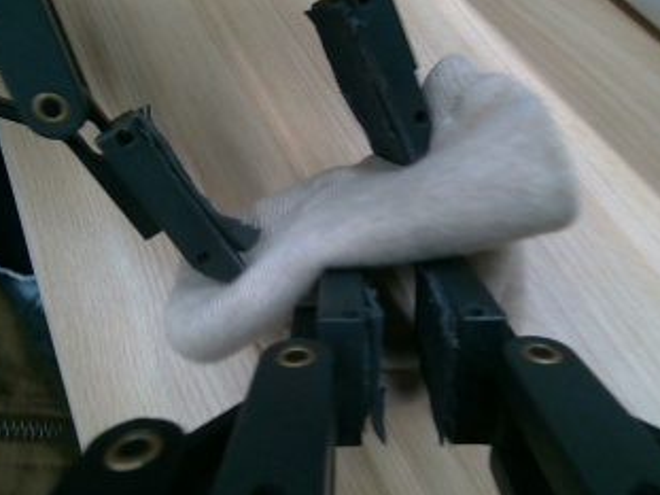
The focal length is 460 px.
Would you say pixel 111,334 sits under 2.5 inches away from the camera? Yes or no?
No.
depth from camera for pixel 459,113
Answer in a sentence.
It's about 3 inches away.
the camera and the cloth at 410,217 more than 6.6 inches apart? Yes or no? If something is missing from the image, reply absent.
No.
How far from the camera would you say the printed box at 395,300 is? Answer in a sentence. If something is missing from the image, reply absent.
absent
